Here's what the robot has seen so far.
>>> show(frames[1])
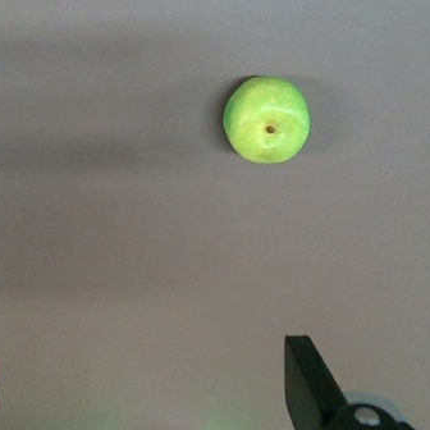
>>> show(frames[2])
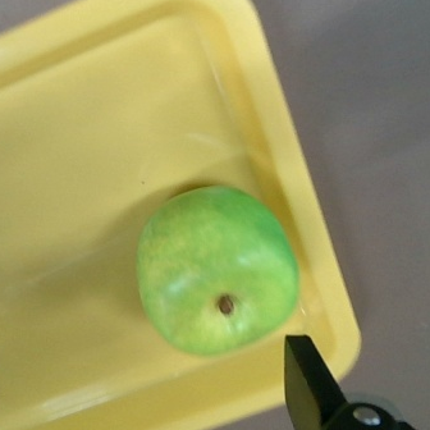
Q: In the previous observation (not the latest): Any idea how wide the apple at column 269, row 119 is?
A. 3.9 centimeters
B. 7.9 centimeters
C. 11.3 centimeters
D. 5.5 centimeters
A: B. 7.9 centimeters
